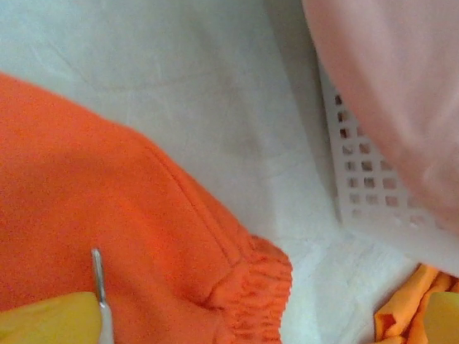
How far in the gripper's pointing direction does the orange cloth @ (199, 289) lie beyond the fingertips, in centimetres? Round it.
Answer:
3
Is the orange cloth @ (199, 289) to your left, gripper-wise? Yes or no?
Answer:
yes
